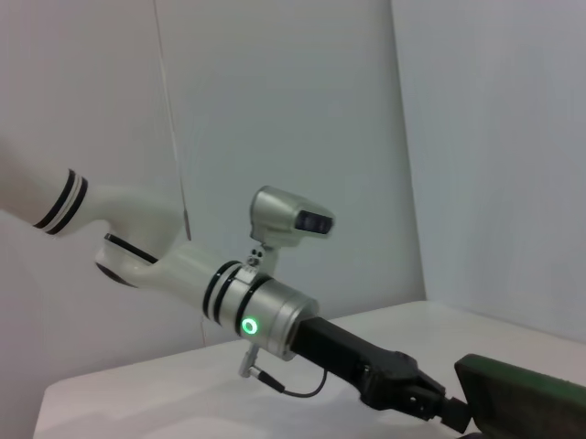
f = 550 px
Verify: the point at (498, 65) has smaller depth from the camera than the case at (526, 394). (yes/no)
no
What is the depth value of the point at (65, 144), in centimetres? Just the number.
72.5
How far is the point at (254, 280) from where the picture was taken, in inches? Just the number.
18.7
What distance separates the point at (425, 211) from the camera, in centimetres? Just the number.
90.7
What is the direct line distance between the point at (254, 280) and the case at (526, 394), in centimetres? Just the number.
22.5
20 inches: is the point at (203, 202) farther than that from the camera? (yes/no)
yes
